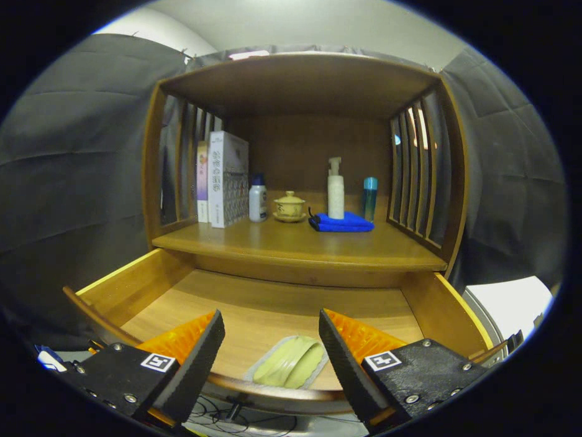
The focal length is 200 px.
Query: For my depth test, please say which of the countertop located at <295, 244> and the green packet located at <289, 362> is the farther object.
Result: The countertop
Query: How far is the drawer located at <264, 306> from where the picture was taken (m)?
Result: Around 0.312 metres
Query: Estimate the distance between the camera and the surface at <253, 349>. (in m)
Result: Around 0.208 metres
Query: How do the surface at <327, 279> and the surface at <194, 173> compare, which is closer to the camera?
Result: The surface at <327, 279>
